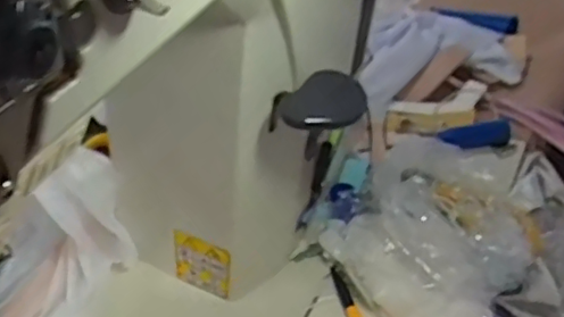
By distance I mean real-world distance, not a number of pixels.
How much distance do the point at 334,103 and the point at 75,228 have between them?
0.255 meters

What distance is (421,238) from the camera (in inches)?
19.52

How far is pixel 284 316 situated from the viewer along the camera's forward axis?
1.783ft

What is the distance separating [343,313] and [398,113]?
0.962ft

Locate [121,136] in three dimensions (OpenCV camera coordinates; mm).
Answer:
(-118, -16, 487)

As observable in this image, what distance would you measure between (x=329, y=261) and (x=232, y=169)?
6.20 inches

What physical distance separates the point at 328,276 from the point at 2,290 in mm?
270

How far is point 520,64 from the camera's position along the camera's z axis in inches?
32.28

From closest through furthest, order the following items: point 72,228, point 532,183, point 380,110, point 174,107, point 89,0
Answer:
point 89,0, point 174,107, point 72,228, point 532,183, point 380,110

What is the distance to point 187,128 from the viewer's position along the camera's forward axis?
0.455m

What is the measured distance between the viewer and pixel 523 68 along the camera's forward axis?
2.663ft

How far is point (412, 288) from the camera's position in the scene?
52.9 centimetres

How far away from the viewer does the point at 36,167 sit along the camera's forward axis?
24.8cm

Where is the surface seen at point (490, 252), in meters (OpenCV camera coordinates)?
(0.147, 0.068, 0.496)

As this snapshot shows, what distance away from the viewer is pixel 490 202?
0.587 metres

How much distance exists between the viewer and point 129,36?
247 millimetres

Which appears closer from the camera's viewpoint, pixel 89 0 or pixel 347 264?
pixel 89 0

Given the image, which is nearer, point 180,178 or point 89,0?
point 89,0

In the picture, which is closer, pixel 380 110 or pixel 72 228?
pixel 72 228

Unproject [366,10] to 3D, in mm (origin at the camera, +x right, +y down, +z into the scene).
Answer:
(65, -115, 542)

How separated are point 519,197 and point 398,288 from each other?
17.7 centimetres

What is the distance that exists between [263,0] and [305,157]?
0.591 ft

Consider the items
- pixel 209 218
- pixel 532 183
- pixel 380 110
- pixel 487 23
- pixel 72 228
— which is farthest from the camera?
pixel 487 23
